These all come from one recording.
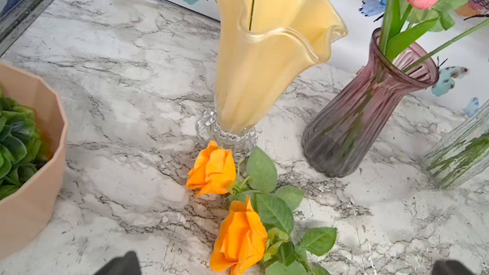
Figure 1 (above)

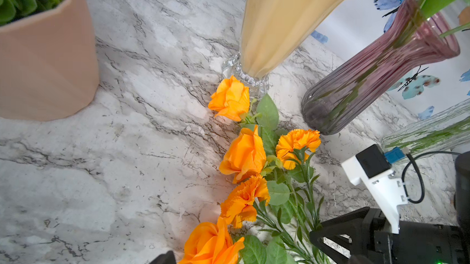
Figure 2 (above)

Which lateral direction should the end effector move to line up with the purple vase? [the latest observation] right
